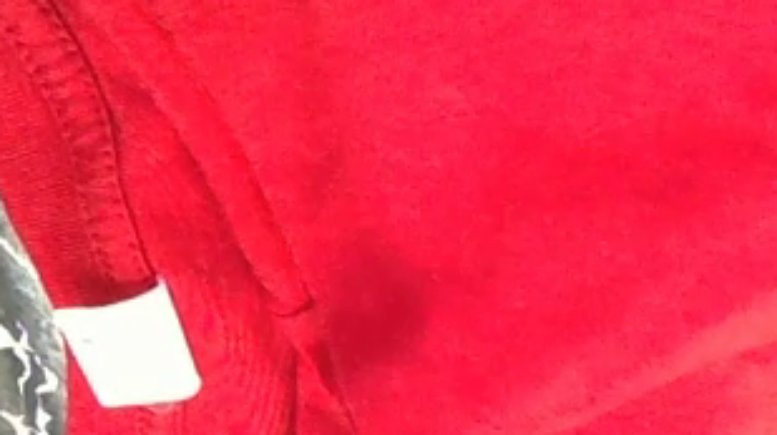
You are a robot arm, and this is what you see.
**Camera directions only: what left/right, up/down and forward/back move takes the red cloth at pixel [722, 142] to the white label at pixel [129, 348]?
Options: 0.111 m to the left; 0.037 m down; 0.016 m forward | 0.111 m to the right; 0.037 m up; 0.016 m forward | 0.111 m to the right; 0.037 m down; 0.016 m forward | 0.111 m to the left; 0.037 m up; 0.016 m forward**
0.111 m to the left; 0.037 m down; 0.016 m forward

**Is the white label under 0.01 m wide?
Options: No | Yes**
No

